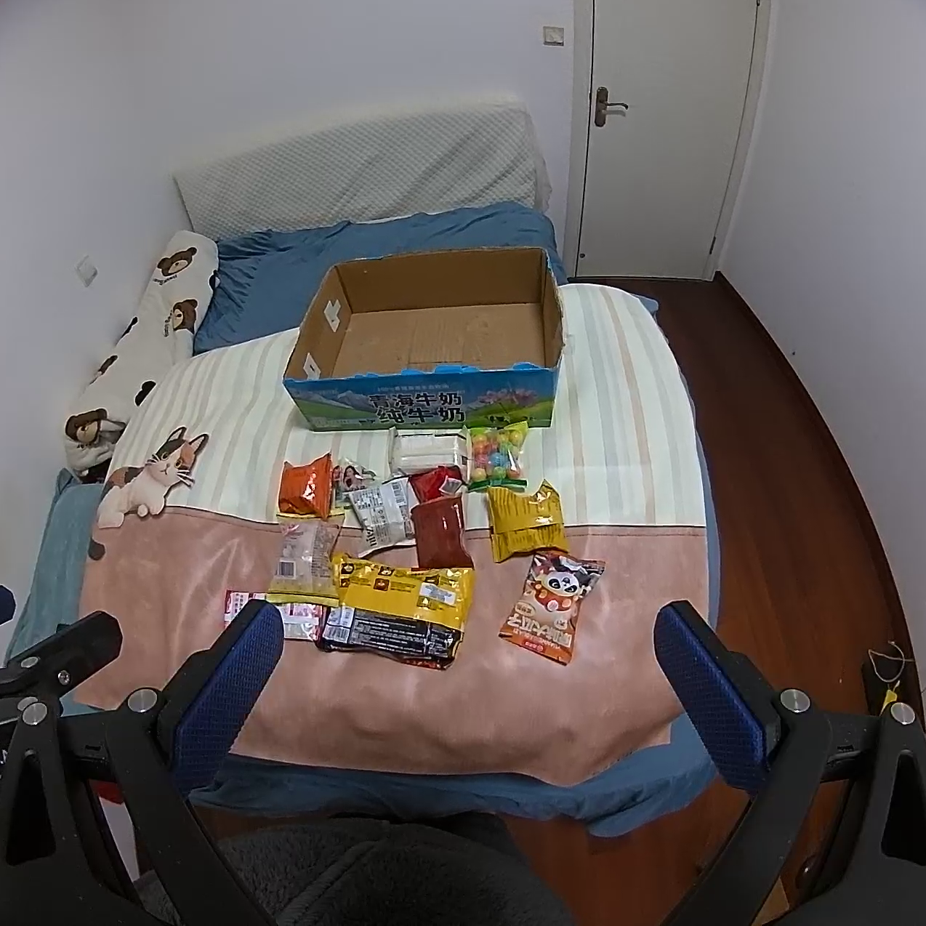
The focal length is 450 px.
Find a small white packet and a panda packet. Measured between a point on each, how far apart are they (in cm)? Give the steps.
Small white packet: pixel (384, 507), depth ≈ 50.5 cm
Panda packet: pixel (541, 622), depth ≈ 42.7 cm
Gap across the image ≈ 20.3 cm
Depth gap = 50.5 − 42.7 = 7.8 cm
Distance = √(gap across the image² + depth gap²) = √(20.3² + 7.8²) = 21.7 cm
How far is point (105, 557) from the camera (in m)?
0.485
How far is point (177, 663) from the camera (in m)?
0.418
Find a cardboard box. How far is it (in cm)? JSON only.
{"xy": [448, 336], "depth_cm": 64.6}
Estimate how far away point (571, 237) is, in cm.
181.7
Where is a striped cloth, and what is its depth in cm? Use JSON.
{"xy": [618, 448], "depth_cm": 52.0}
